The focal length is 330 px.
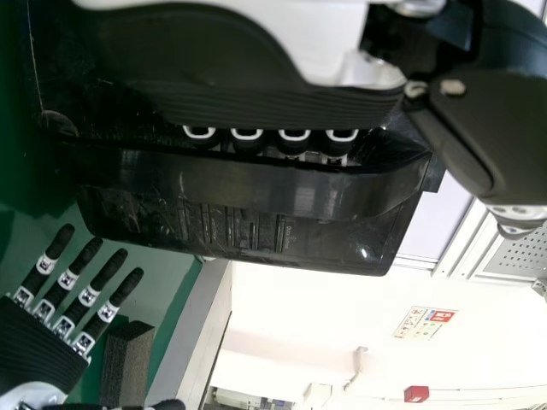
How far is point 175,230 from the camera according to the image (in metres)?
0.24

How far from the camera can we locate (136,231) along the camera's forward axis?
0.824ft

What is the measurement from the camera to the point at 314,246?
0.24 meters

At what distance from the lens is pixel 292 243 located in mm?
237

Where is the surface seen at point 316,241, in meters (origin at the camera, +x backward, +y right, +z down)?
(-0.233, 0.025, 0.032)

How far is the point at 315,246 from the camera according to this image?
237 millimetres

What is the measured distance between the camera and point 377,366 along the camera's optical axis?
1.07 metres

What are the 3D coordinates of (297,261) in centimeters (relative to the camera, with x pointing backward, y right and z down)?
(-24.8, 1.3, 4.9)

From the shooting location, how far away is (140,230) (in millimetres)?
249

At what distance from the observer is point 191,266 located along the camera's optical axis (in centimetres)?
68.1

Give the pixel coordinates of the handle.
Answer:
(249, 182)
